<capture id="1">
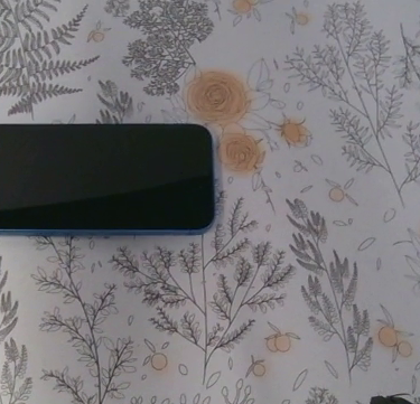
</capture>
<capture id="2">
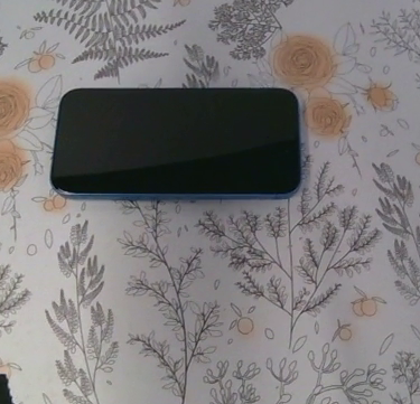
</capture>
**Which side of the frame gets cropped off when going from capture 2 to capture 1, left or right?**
Left.

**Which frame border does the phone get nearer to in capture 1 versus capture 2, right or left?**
Left.

